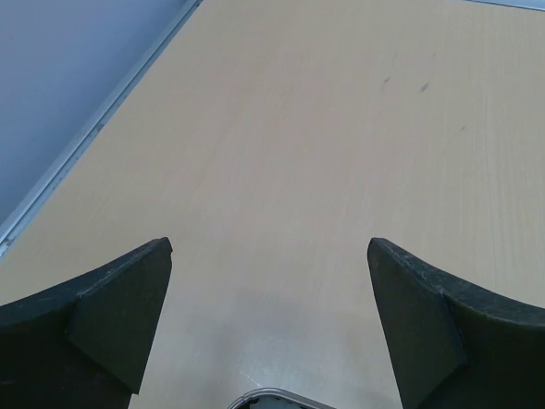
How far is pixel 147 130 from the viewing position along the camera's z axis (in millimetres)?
304

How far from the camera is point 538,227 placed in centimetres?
23.7

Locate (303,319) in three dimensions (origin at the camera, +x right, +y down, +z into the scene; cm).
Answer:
(1.8, 6.7, 21.1)

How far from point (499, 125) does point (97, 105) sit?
0.357 meters

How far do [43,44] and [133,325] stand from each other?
0.894 feet

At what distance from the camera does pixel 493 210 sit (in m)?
0.246

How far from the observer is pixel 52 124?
1.009 feet

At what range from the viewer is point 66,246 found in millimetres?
246

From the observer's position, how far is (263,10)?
1.319 ft

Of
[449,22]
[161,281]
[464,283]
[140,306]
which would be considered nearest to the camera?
[464,283]

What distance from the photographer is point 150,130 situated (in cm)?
30.4

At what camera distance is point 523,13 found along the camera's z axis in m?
0.380

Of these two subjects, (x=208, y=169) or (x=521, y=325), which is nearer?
(x=521, y=325)

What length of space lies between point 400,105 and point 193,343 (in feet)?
0.813

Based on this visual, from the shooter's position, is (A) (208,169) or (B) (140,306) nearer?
(B) (140,306)

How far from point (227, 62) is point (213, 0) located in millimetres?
122

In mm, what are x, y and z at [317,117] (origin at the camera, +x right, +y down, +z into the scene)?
(38, -73, 303)

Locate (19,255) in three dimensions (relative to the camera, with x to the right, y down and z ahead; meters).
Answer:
(-0.168, 0.034, 0.244)

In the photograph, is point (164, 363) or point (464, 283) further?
point (164, 363)

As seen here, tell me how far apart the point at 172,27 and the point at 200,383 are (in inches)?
14.22

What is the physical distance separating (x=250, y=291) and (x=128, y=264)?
0.388ft

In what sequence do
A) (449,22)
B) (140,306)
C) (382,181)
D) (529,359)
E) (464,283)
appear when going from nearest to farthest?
(529,359)
(464,283)
(140,306)
(382,181)
(449,22)

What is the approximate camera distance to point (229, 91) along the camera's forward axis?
327mm
